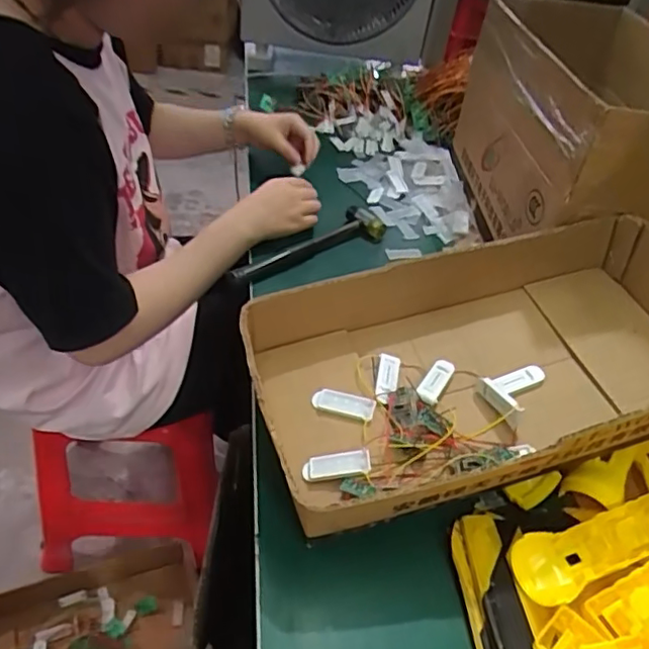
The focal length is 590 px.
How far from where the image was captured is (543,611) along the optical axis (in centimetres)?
43.3

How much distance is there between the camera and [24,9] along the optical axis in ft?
1.853

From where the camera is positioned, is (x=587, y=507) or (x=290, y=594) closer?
(x=290, y=594)

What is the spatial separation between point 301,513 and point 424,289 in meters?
0.279

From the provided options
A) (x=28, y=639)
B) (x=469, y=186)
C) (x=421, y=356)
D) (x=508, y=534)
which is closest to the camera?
(x=508, y=534)

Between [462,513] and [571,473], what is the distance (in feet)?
0.358

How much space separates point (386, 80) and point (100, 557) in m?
1.086

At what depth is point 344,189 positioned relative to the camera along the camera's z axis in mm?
911

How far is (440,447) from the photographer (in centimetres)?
50.6

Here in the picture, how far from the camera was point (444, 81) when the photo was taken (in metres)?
1.072

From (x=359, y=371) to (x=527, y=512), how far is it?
0.195 meters

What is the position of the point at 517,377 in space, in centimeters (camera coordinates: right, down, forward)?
(18.4, 5.1, 56.8)

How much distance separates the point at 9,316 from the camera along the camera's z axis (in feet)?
2.279

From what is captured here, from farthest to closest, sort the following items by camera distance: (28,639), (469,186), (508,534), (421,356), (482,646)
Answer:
(28,639) > (469,186) > (421,356) > (508,534) > (482,646)

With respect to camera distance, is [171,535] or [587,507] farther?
[171,535]

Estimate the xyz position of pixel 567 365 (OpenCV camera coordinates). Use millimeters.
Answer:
(239, 40, 584)

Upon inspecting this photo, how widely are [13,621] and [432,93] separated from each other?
121.3 cm

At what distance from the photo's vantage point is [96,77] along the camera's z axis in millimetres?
640

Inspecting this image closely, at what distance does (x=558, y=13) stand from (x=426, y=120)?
26.0 cm

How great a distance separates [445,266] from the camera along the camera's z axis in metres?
0.601

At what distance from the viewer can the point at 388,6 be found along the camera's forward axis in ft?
4.090

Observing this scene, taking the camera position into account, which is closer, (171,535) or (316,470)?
(316,470)

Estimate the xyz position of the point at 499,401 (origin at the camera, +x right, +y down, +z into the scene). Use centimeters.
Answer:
(16.2, 7.2, 54.9)
